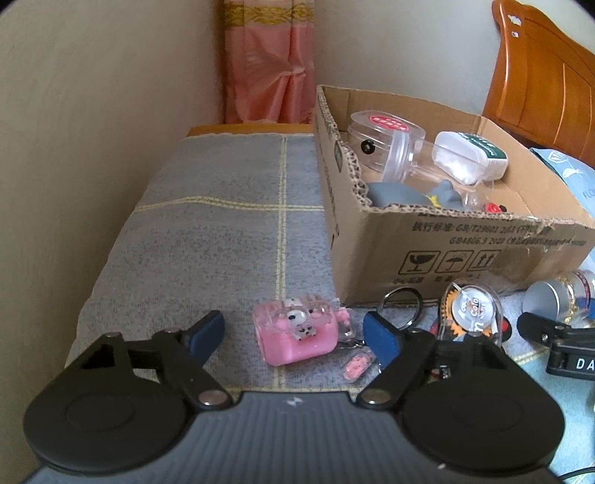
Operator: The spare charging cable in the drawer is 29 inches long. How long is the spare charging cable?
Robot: 29 inches
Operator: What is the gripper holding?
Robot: Nothing, its jaws are open
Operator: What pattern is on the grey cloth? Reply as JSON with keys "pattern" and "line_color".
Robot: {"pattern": "stitched crossing lines", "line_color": "yellow"}
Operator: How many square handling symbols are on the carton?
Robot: Three symbols
Operator: How far does the spot at pixel (215, 24) lie from the point of view of this shot? In meters, please. Just the number.
Robot: 0.471
Operator: Is the spot at pixel (329, 155) in front of the box seen at (446, 238), as seen from the camera?
Robot: no
Operator: Along the viewing direction, how far away is the grey toy seen at (409, 194)? In meters, please. Just the number.
Robot: 0.159
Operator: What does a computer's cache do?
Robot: It keeps frequently used data close at hand so it can be accessed faster.
